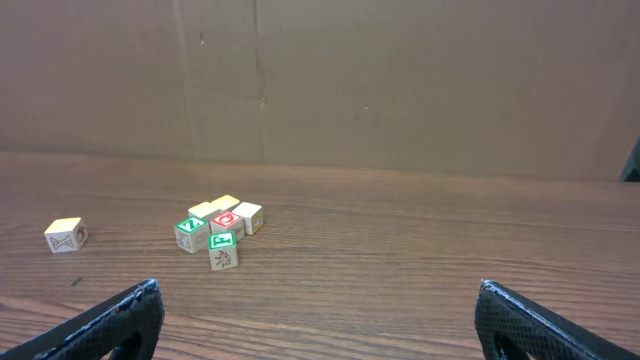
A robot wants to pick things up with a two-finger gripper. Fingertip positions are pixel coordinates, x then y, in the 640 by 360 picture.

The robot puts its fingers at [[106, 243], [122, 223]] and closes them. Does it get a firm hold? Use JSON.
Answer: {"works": false, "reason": "misses"}

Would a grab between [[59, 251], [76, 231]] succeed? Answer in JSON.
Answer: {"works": true}

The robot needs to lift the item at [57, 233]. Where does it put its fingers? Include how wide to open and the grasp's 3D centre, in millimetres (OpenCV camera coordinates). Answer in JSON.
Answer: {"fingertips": [[77, 252], [89, 226]], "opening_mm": 58, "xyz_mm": [-297, 76, 410]}

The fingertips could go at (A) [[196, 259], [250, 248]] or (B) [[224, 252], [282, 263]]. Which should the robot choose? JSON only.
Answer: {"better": "A", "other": "finger_hits_object"}

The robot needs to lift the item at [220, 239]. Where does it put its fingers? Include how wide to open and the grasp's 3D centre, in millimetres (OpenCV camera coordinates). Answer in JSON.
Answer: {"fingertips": [[200, 261], [246, 251]], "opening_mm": 52, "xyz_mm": [-110, 92, 381]}

